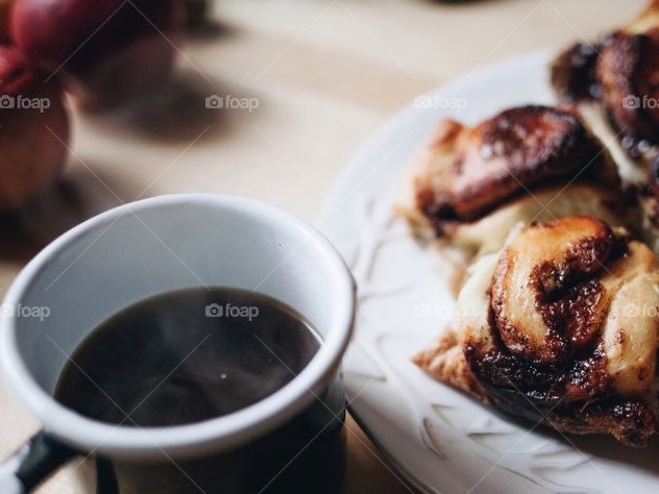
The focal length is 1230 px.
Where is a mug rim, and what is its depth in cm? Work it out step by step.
Pixel: (204, 428)
Opposite edges: (10, 388), (355, 306)
Size in pixels = sqrt((355 - 10)^2 + (388 - 306)^2) = 355 px
True size: about 8.2 cm
Distance from the camera = focal length * true size / size in pixels = 1230 * 8.2 / 355 = 28.4 cm
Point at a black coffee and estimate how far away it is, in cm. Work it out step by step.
Pixel: (187, 359)
Opposite edges: (57, 386), (314, 331)
Size in pixels = sqrt((314 - 57)^2 + (386 - 331)^2) = 263 px
True size: about 6.9 cm
Distance from the camera = focal length * true size / size in pixels = 1230 * 6.9 / 263 = 32.3 cm
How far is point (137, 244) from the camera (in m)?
0.329
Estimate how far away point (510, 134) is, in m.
0.398
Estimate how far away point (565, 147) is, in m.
0.387
